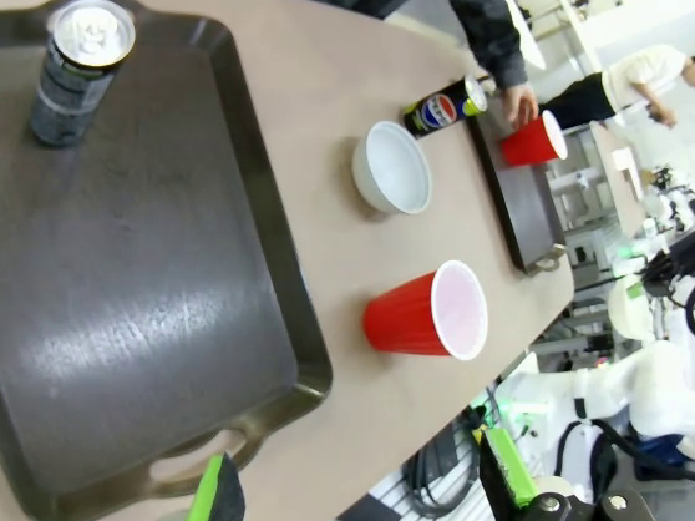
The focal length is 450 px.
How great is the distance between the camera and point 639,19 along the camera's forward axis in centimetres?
224.3

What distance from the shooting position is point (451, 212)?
71.1 centimetres

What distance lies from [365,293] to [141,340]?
276mm

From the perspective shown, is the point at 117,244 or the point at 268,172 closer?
the point at 117,244

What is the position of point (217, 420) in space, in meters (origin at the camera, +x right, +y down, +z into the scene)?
(-0.109, 0.134, 0.353)

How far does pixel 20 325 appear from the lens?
24.9 centimetres

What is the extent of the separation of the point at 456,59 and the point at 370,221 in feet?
1.775

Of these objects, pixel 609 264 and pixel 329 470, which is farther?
pixel 609 264

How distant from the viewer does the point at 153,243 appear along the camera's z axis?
1.120 ft

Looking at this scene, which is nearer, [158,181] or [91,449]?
[91,449]

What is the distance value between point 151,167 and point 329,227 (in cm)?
22.3

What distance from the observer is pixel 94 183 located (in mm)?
310

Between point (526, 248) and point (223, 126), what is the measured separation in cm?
63.7

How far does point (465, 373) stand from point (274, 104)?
0.466 metres

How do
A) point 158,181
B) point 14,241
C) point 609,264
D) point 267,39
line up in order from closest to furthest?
point 14,241
point 158,181
point 267,39
point 609,264

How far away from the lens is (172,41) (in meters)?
0.382

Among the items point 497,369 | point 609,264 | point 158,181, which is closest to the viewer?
point 158,181

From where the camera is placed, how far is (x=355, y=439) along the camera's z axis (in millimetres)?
472

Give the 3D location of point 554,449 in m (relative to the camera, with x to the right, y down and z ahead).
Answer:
(0.519, 0.460, 0.972)

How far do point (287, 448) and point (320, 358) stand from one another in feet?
0.316

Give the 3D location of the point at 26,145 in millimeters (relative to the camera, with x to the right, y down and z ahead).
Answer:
(-238, -89, 270)

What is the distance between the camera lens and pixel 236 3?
0.469 meters

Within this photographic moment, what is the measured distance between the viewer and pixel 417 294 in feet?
1.455
